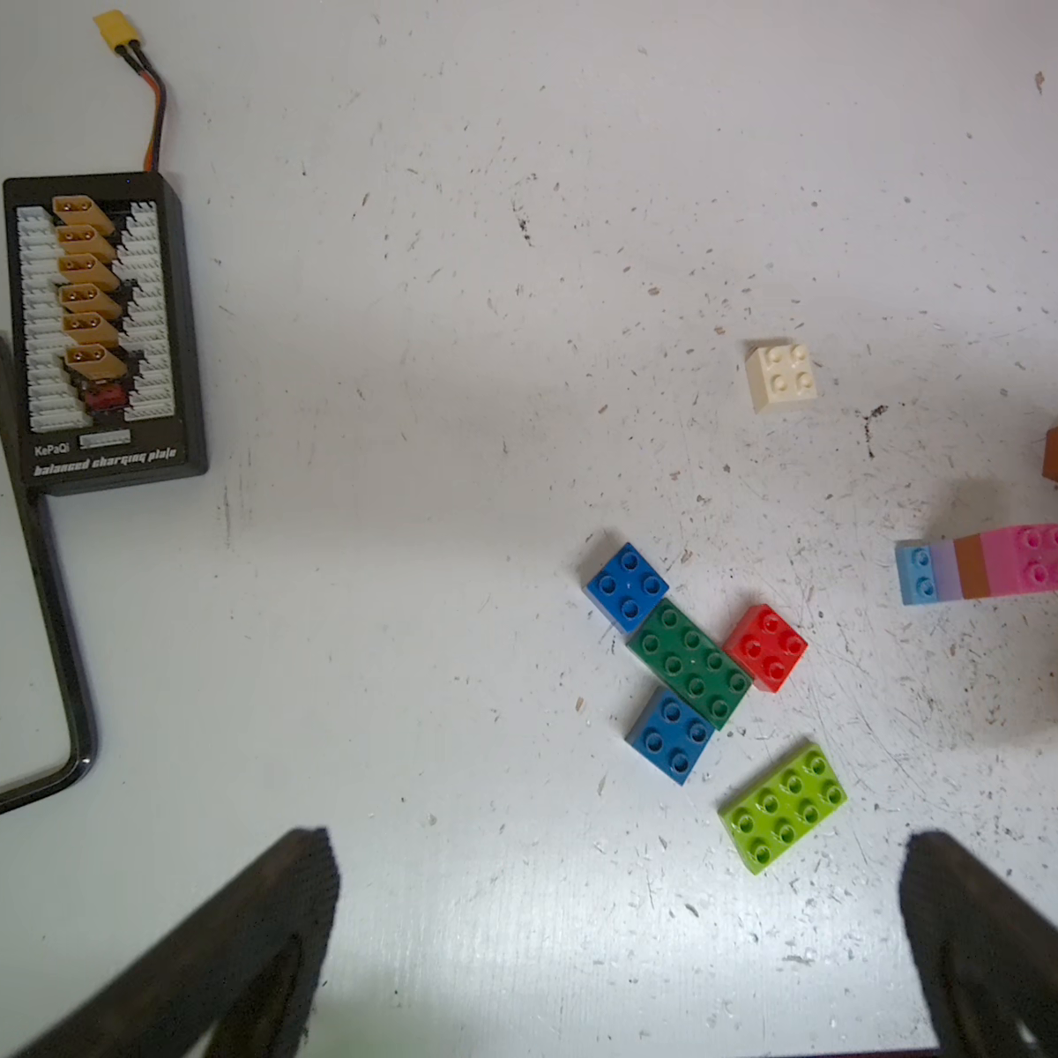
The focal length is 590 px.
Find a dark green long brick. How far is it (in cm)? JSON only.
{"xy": [671, 644], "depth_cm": 30.6}
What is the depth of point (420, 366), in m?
0.318
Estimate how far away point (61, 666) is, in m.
0.259
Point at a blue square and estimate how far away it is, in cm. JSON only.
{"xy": [624, 589], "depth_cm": 29.8}
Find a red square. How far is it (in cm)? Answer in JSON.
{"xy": [765, 644], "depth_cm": 30.7}
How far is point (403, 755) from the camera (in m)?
0.284
